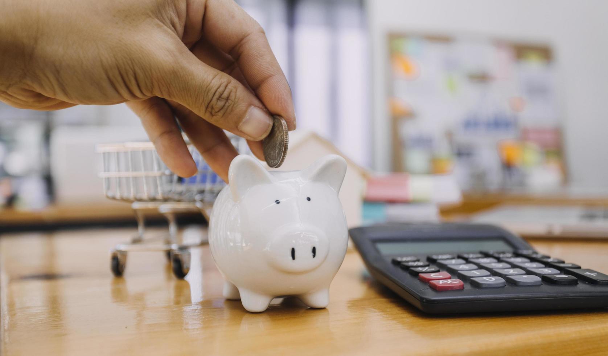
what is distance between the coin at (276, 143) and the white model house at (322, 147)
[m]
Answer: Approx. 0.094 m
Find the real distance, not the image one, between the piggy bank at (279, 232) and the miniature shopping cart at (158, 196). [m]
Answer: Approx. 0.113 m
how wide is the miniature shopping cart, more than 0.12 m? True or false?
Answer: False
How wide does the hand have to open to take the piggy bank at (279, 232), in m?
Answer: Approx. 0.058 m
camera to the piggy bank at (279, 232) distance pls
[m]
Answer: Approx. 0.230 m
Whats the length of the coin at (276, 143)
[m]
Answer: Approx. 0.025 m
